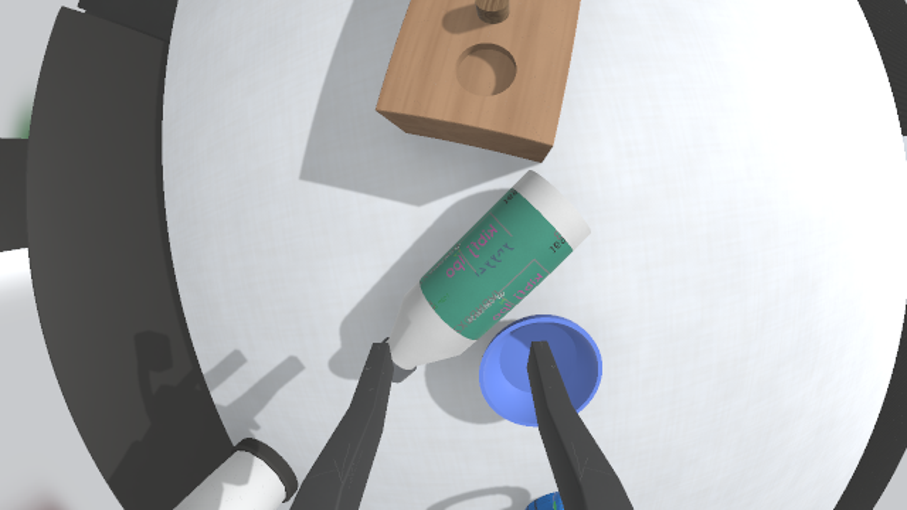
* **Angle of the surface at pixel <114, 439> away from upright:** 0°
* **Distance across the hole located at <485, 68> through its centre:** 1.3 inches
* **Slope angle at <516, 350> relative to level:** 0°
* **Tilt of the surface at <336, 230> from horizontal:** 0°
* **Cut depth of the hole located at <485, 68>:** 0.3 inches
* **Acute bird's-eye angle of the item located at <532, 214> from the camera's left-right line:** 45°
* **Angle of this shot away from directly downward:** 12°
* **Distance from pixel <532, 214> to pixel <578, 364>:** 4.8 inches
